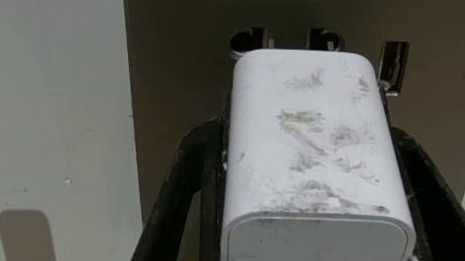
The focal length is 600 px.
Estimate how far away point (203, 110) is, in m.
0.14
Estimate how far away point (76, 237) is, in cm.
16.6
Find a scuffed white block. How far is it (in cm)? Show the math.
Position in the image: (317, 225)
Edges: (223, 221), (413, 231)
Apparent span = sqrt((413 - 223)**2 + (231 - 221)**2) = 190 px
Real span ~ 3.0 cm
Distance from the camera = focal length * real span / apparent span = 600 * 3.0 / 190 = 9.5 cm
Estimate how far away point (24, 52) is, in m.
0.14
